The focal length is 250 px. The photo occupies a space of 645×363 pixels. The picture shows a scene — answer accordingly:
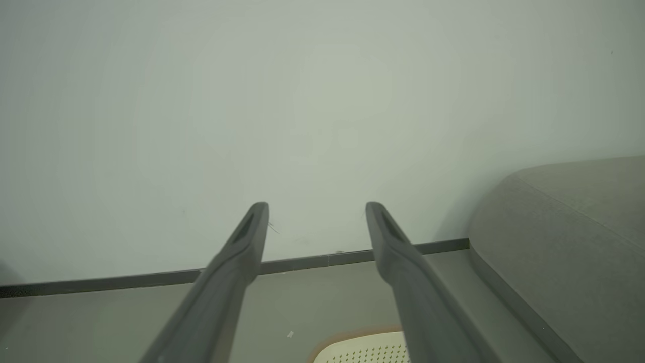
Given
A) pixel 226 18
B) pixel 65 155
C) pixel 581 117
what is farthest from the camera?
pixel 581 117

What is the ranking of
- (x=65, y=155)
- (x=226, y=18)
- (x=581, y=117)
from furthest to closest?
1. (x=581, y=117)
2. (x=65, y=155)
3. (x=226, y=18)

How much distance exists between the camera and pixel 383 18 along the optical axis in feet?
1.490

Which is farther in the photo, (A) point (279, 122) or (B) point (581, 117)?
(B) point (581, 117)

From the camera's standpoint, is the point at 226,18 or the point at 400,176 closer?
the point at 226,18

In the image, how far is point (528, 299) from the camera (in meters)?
0.504

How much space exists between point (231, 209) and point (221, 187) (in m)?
0.067

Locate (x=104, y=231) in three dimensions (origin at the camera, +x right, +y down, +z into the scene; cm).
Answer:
(-54.7, 14.5, 59.4)

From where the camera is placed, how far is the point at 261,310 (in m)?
0.600

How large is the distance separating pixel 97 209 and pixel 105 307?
253 mm

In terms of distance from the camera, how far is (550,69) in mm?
545

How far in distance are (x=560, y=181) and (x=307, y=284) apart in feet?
2.080

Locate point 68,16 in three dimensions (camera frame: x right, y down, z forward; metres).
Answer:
(-0.431, -0.267, 0.384)

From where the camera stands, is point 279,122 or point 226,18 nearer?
point 226,18

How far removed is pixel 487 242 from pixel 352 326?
1.299ft

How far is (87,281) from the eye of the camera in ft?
2.122

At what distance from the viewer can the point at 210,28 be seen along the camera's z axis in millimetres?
426

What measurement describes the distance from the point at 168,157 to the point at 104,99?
0.510 ft

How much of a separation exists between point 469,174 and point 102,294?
1031 millimetres

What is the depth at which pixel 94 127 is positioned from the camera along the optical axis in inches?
18.74

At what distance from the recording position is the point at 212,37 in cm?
43.3

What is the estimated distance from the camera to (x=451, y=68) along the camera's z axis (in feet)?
1.699

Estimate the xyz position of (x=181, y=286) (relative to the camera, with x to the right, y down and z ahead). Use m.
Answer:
(-0.381, 0.304, 0.652)
